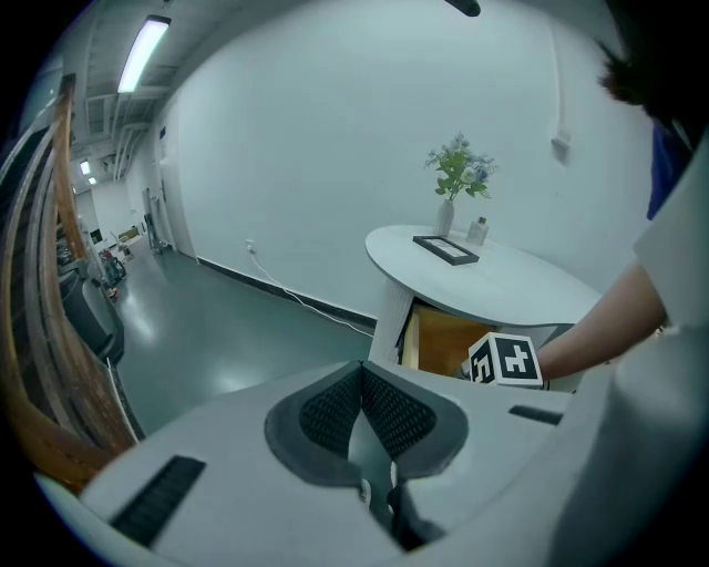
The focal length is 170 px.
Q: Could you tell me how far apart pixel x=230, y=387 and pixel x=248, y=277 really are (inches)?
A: about 38.9 in
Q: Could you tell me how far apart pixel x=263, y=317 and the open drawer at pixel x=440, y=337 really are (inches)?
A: about 47.4 in
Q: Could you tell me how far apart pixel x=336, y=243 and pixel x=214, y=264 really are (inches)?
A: about 64.7 in
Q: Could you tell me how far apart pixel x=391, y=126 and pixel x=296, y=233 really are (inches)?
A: about 30.5 in
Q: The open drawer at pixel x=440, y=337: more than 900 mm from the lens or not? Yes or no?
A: no
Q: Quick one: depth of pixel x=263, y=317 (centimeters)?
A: about 116.0 cm
